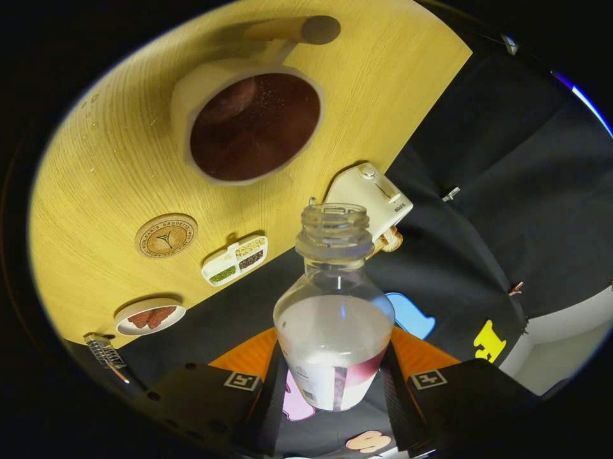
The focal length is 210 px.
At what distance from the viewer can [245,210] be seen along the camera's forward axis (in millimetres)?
334

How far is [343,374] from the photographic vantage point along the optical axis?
76 millimetres

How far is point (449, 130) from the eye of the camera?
0.700 metres

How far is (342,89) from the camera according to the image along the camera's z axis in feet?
0.670

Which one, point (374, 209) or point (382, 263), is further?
point (382, 263)

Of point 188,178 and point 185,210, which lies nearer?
point 188,178

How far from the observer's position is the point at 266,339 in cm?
10.8

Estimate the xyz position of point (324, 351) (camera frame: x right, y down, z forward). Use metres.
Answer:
(0.006, 0.060, 0.075)

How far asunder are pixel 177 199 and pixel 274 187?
0.164 meters

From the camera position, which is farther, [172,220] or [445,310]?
[445,310]

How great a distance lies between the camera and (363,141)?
37.4cm

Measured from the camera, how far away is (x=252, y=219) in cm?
37.6

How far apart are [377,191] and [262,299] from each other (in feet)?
1.681

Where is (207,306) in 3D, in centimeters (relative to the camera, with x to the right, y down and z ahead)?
(-33.9, 28.4, 60.1)

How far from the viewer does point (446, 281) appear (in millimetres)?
735

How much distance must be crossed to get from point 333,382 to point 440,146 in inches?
42.48

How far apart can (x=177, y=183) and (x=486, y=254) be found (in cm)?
129.5

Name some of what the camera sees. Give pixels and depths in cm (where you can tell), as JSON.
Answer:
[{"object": "coaster", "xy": [166, 234], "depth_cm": 22.7}, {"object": "cup", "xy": [252, 125]}, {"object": "small divided tray", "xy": [235, 259], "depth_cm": 41.4}, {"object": "table", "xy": [108, 184]}, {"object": "bottle", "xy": [334, 306], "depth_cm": 8.3}]
